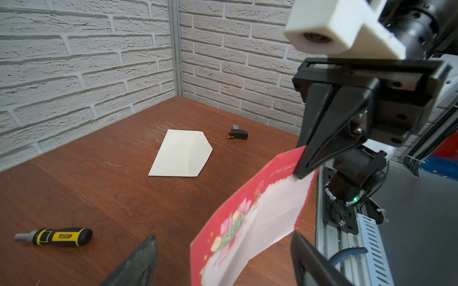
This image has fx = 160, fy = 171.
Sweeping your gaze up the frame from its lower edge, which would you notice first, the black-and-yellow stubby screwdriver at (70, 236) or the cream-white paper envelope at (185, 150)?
the black-and-yellow stubby screwdriver
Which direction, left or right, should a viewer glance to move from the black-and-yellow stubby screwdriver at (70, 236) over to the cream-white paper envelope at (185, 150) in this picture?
right
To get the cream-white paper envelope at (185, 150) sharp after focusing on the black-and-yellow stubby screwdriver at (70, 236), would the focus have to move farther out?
yes
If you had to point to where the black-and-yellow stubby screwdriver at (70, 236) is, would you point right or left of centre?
left
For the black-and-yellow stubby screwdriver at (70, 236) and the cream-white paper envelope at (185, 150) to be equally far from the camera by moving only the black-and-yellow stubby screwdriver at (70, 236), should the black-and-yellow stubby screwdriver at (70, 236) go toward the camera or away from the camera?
away from the camera
